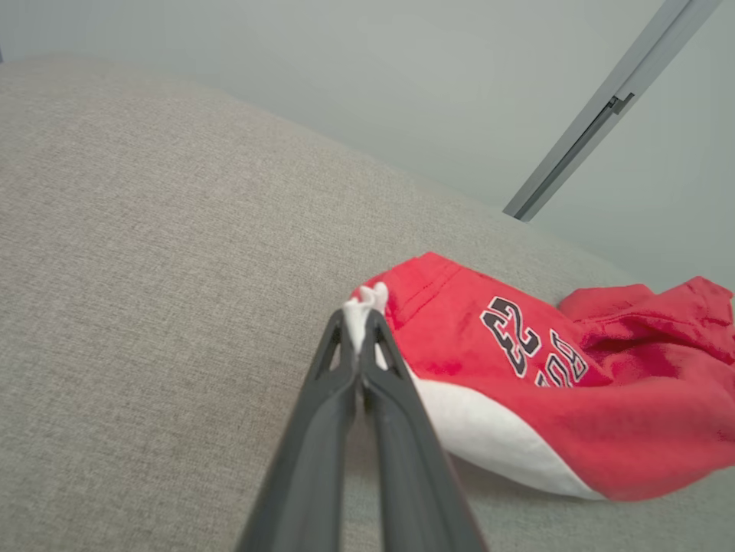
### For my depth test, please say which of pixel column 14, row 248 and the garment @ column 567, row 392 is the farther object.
Pixel column 14, row 248 sits farther back.

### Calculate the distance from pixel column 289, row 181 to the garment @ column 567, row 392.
~9.5 inches

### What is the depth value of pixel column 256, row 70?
It's roughly 24.2 inches from the lens.

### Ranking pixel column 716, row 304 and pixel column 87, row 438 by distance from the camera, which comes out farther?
Looks like pixel column 716, row 304.

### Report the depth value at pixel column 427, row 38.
That's 22.1 inches.

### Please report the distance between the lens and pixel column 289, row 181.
11.7 inches, roughly.

